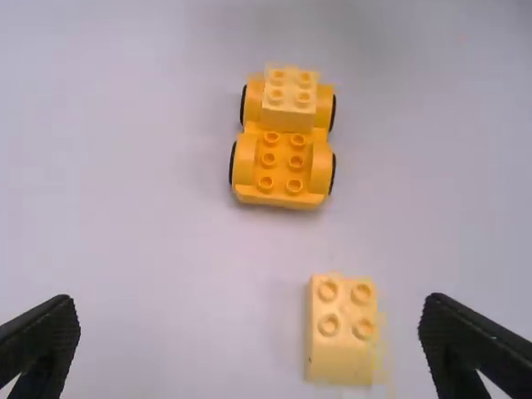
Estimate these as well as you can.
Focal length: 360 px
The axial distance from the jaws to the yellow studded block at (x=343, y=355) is 40 mm.
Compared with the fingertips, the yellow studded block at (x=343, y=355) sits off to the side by 42 mm right.
